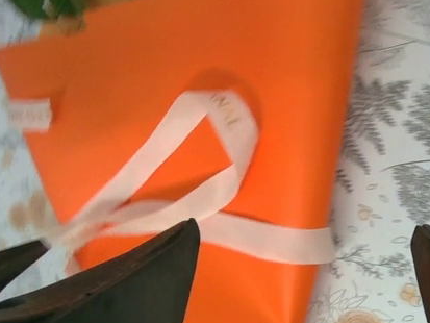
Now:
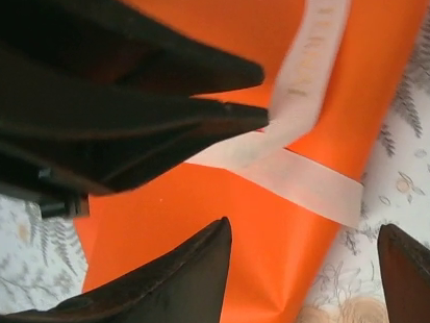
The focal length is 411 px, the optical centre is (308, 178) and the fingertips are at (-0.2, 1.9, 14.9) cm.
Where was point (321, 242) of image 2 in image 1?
[307, 272]
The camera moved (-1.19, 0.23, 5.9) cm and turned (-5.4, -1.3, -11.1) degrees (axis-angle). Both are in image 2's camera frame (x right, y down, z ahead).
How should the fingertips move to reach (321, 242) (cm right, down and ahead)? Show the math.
In image 1: (307, 272)
Lens distortion: small
Without the rotation = (307, 272) rotated by (5.4, 1.3, 11.1) degrees = (302, 231)
Shift in x = 302 - 321 = -19 px
Pixels from centre = 302 - 308 = -6 px
Depth = (focal length · move right - pixels from centre · move ahead) / shift = (411 · (-1.19) - (-6) · 5.9) / (-19) = (-489.09 - (-35.4)) / (-19) = -453.69 / (-19) = 23.9 cm
Right of the camera = (x - centre x) · depth / focal length = (321 - 308) · 23.9 / 411 = 0.8 cm
Down from the camera = (y - centre y) · depth / focal length = (242 - 178) · 23.9 / 411 = 3.7 cm
From the fingertips = (right, down, depth) - fingertips = (0.8, 3.7, 23.9) - (-0.2, 1.9, 14.9) = (1.0, 1.8, 9.0) cm
Would closing now pinch that exact spot? no
